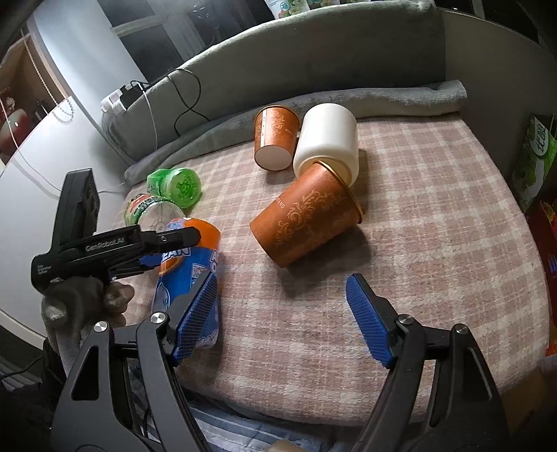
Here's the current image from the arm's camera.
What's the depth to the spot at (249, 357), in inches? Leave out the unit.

6.4

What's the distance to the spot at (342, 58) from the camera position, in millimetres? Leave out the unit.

267

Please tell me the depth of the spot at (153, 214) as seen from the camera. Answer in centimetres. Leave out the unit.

24.3

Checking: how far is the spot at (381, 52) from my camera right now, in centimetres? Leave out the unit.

23.8

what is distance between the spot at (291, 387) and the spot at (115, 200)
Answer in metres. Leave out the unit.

0.680

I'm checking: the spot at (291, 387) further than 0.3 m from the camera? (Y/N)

N

